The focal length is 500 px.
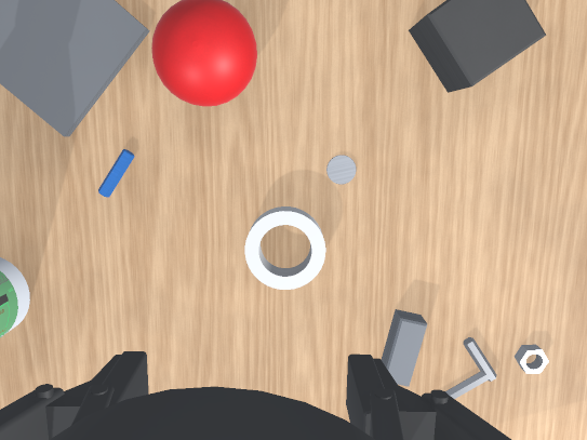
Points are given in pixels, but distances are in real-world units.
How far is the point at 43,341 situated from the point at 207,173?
160 mm

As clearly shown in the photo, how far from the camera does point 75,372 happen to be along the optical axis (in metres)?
0.336

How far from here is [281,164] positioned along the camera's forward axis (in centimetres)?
31.3

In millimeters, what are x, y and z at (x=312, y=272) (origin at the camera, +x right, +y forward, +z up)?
(12, 305, -32)

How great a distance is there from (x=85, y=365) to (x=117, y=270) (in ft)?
0.236

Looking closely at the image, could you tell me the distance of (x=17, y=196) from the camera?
1.033 ft

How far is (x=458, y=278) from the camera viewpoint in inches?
12.84

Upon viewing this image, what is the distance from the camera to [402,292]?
1.074ft

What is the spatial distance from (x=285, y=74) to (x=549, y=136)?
164 millimetres

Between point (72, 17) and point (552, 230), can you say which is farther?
point (552, 230)

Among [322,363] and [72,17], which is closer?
[72,17]

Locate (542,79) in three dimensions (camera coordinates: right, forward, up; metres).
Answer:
(0.147, 0.305, 0.083)

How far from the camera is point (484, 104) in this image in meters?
0.308

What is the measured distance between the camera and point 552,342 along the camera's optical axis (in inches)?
13.14

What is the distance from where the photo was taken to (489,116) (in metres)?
0.309

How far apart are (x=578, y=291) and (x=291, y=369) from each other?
0.628 ft

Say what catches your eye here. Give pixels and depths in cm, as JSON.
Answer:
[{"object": "nut", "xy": [536, 363], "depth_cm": 33.2}, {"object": "block", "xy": [403, 345], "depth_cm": 31.4}, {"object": "coin", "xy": [341, 169], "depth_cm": 31.1}, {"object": "ball", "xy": [204, 51], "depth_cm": 24.7}, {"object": "cube", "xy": [477, 30], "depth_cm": 25.9}, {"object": "hex key", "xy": [478, 377], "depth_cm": 33.2}]
